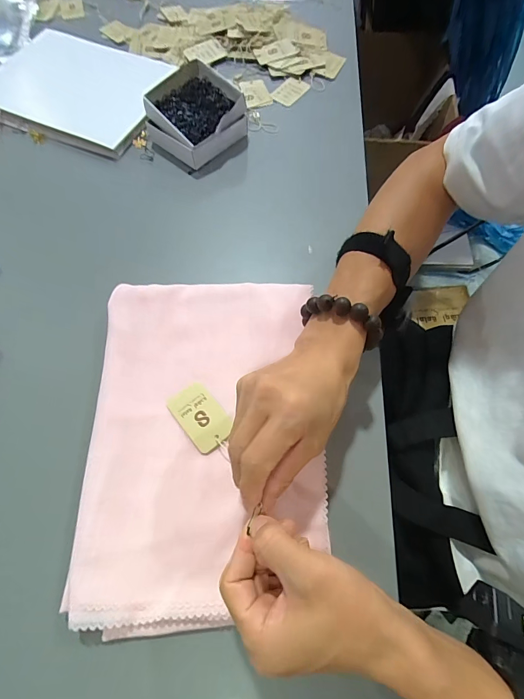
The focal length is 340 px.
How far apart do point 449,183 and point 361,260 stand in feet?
0.330

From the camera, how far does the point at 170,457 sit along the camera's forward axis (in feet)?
1.031

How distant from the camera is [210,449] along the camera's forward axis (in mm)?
318

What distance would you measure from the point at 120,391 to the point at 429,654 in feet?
1.014

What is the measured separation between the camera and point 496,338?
1.079 feet

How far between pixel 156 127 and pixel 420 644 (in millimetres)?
612

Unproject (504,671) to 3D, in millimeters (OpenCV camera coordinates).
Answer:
(157, 209, 202)

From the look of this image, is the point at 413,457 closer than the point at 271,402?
No

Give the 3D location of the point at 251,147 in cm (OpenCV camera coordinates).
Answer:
(-1.5, -29.6, 53.0)

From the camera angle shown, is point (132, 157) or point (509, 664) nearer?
point (509, 664)

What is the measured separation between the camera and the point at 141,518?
0.950ft

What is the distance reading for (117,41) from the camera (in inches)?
24.50

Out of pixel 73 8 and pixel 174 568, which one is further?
pixel 73 8

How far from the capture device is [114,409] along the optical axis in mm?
325

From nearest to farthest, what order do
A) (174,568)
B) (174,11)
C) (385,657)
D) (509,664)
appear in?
(385,657) → (509,664) → (174,568) → (174,11)

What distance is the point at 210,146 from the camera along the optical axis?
482 mm

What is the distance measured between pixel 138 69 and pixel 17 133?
0.232 m

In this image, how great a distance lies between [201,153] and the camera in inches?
18.75

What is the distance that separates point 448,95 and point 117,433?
3.446ft

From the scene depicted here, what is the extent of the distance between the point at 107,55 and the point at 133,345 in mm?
559

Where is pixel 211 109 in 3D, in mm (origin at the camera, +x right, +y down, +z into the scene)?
(-68, -326, 498)

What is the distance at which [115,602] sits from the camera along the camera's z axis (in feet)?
0.867

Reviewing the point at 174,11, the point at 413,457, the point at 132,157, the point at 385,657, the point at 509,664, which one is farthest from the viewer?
the point at 174,11
